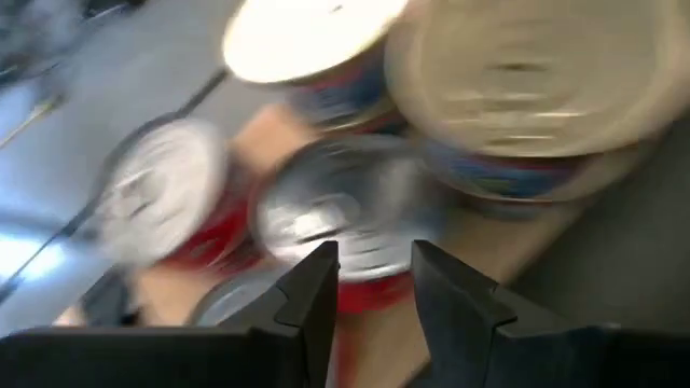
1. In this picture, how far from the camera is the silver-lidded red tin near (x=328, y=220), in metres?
0.170 metres
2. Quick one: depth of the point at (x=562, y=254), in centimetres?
20.6 centimetres
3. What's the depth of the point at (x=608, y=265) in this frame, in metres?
0.196 metres
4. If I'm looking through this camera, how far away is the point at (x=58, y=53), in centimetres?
240.0 centimetres
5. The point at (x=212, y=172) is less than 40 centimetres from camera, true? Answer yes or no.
yes
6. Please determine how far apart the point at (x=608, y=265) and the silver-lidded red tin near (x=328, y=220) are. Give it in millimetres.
162 millimetres
